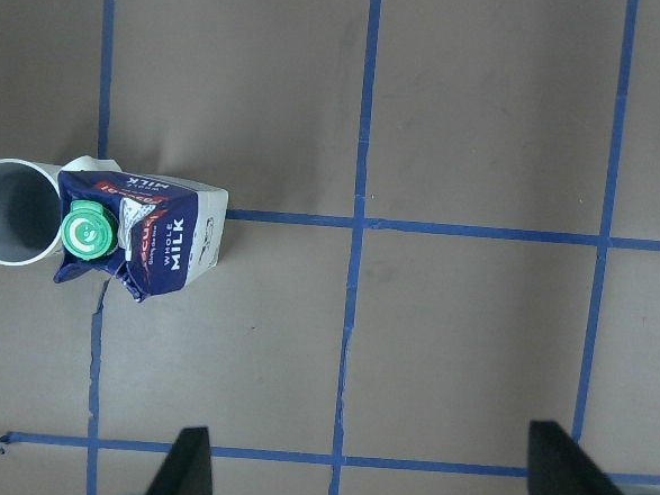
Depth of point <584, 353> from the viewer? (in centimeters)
51.7 centimeters
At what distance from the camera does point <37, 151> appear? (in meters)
0.489 meters
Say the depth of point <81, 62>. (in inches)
18.8 inches
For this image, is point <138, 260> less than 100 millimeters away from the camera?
no
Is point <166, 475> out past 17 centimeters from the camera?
no
